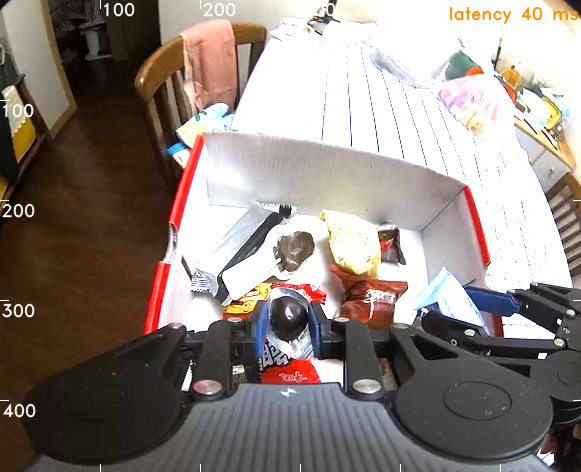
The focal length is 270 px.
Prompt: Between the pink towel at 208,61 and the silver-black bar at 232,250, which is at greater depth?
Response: pink towel

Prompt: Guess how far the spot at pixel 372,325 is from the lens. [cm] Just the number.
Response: 21.4

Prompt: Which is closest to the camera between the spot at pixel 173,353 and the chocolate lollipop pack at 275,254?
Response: spot at pixel 173,353

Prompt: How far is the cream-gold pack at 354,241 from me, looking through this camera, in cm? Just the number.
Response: 25.6

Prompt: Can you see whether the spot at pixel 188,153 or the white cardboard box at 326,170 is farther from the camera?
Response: spot at pixel 188,153

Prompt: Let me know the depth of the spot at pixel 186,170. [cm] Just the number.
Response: 19.0

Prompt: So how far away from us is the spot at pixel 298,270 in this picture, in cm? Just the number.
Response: 28.4

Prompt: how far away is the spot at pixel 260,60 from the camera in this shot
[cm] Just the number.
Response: 48.8

